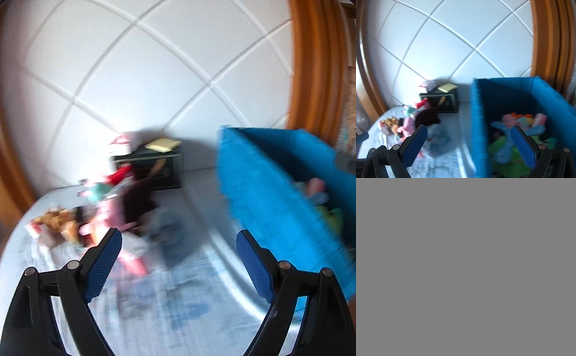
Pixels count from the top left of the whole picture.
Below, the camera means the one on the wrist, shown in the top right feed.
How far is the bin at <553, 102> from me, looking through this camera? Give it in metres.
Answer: 0.341 metres from the camera.
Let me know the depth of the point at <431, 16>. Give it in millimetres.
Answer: I'd say 543 millimetres.
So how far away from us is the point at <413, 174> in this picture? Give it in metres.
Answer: Depth: 0.327 metres.
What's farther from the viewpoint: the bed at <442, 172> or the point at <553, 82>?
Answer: The point at <553, 82> is the more distant one.
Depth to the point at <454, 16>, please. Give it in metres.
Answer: About 0.547 metres.
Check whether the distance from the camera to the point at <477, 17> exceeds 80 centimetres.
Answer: Nope
